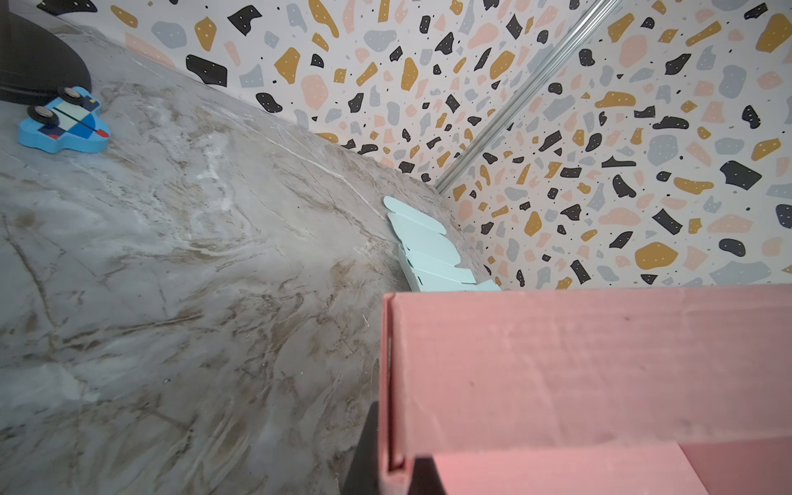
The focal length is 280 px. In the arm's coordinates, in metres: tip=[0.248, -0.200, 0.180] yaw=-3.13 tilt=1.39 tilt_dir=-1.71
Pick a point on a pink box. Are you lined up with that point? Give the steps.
Pink box: pixel (551, 390)
Spot straight below the gripper: (388, 421)
Offset right in the image ≈ -0.002 m
Offset up in the image ≈ -0.012 m, ignoring height (the point only appears above the landing spot because of the viewpoint)
Image right, in the arm's axes = (cos(yaw), sin(yaw)) = (cos(-3.13), sin(-3.13)) = (-1.000, -0.012)
Image up, in the arm's axes = (-sin(yaw), cos(yaw)) = (0.012, -1.000)
Move = offset right × image right + offset up × image up = -0.002 × (-1.000, -0.012) + (-0.012) × (0.012, -1.000) = (0.002, 0.012) m
Goal = tip + move = (0.248, -0.200) + (0.002, 0.012) = (0.250, -0.188) m
Distance to move = √(0.002² + 0.012²) = 0.012 m
Lined up (within 0.02 m)? 0.012 < 0.02, so yes
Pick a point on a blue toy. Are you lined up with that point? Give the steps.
Blue toy: pixel (64, 124)
Spot straight below the gripper: (388, 421)
Offset right in the image ≈ -0.230 m
Offset up in the image ≈ 0.218 m
Image right, in the arm's axes = (cos(yaw), sin(yaw)) = (cos(-3.13), sin(-3.13)) = (-1.000, -0.012)
Image up, in the arm's axes = (-sin(yaw), cos(yaw)) = (0.012, -1.000)
Move = offset right × image right + offset up × image up = -0.230 × (-1.000, -0.012) + 0.218 × (0.012, -1.000) = (0.233, -0.215) m
Goal = tip + move = (0.248, -0.200) + (0.233, -0.215) = (0.481, -0.415) m
Distance to move = √(0.233² + (-0.215)²) = 0.317 m
Lined up (within 0.02 m)? 0.317 ≥ 0.02, so no
